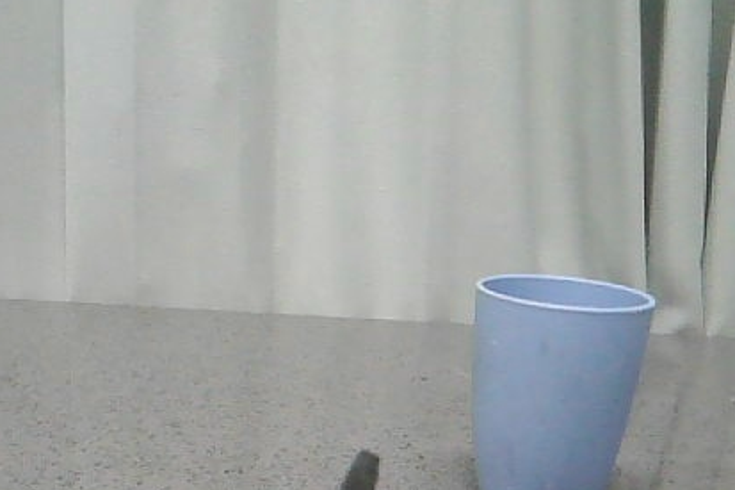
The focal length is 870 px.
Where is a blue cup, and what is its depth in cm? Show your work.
Pixel: (559, 341)
Edges: (475, 392), (628, 411)
Apparent span = sqrt((628 - 475)**2 + (411 - 392)**2) = 154 px
Real span ~ 6.7 cm
Depth = focal length * real span / apparent span = 870 * 6.7 / 154 = 37.9 cm
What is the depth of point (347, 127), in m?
0.76
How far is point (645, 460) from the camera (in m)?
0.50
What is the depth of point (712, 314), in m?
0.81
